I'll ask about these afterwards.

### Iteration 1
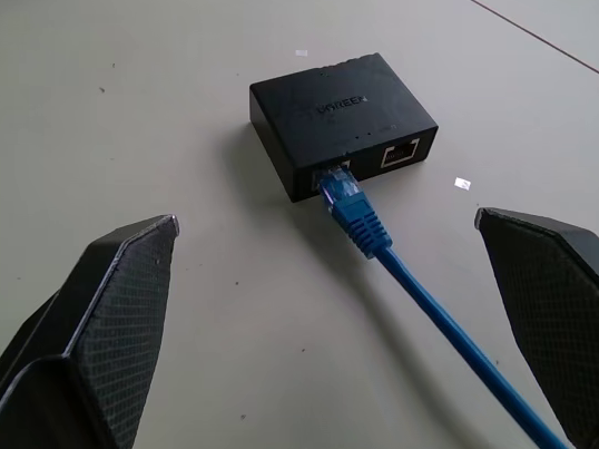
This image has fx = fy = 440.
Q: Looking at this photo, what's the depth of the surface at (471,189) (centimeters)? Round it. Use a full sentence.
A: The surface at (471,189) has a depth from the camera of 16 cm.
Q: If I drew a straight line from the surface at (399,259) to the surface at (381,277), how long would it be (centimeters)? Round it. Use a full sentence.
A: The actual distance between the surface at (399,259) and the surface at (381,277) is close to 1 cm.

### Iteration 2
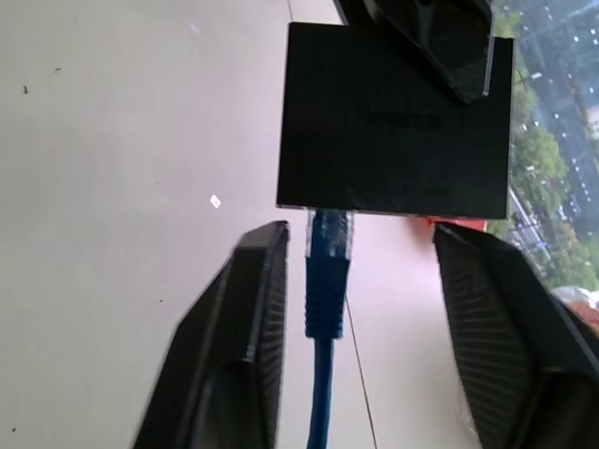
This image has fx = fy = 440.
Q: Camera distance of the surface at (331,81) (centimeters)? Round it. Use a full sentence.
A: The estimated depth of the surface at (331,81) from the camera is 10 cm.
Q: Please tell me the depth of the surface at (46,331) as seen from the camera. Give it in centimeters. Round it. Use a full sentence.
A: Along the camera's viewing axis, the surface at (46,331) is 14 cm out.
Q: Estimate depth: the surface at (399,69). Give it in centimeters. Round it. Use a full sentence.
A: The surface at (399,69) is at a depth of 9 cm.

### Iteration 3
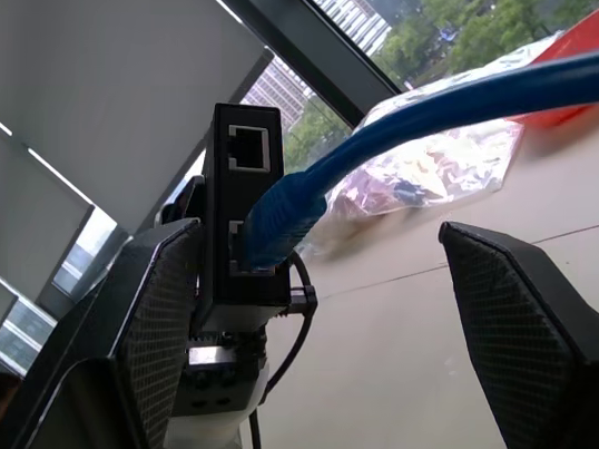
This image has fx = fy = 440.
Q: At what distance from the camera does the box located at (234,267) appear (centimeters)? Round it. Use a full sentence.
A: From the viewpoint of this photo, the box located at (234,267) is 11 cm away.
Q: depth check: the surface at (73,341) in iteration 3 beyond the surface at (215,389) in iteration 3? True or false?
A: False.
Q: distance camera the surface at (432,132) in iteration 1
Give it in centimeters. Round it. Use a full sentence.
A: The photo places the surface at (432,132) in iteration 1 at a depth of 15 cm.
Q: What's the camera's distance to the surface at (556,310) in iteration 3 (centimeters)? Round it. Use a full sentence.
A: The z-distance from the camera to the surface at (556,310) in iteration 3 is 7 cm.
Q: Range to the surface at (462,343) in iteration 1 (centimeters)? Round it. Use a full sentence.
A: Seen from the camera, the surface at (462,343) in iteration 1 lies at a depth of 12 cm.
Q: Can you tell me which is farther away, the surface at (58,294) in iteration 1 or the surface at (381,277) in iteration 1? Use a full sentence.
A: Comparing the surface at (381,277) in iteration 1 and the surface at (58,294) in iteration 1, the more distant object is the surface at (381,277) in iteration 1.
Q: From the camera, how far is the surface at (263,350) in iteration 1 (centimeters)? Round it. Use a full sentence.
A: Along the camera's viewing axis, the surface at (263,350) in iteration 1 is 12 cm out.
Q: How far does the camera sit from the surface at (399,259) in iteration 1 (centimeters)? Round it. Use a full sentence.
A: The distance between the lens and the surface at (399,259) in iteration 1 is 14 cm.
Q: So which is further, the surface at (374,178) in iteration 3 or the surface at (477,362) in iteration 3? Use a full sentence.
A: Of the pair the surface at (374,178) in iteration 3 and the surface at (477,362) in iteration 3, the one farther out is the surface at (374,178) in iteration 3.
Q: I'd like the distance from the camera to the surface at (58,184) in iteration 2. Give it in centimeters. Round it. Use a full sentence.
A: In camera coordinates, the surface at (58,184) in iteration 2 has a depth of 16 cm.
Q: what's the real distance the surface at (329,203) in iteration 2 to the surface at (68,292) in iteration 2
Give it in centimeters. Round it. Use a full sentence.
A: The segment joining the surface at (329,203) in iteration 2 and the surface at (68,292) in iteration 2 has a length of 11 cm.
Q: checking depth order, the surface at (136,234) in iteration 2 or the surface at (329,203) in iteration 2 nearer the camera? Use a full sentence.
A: Between the surface at (136,234) in iteration 2 and the surface at (329,203) in iteration 2, the one closer to the camera is the surface at (329,203) in iteration 2.
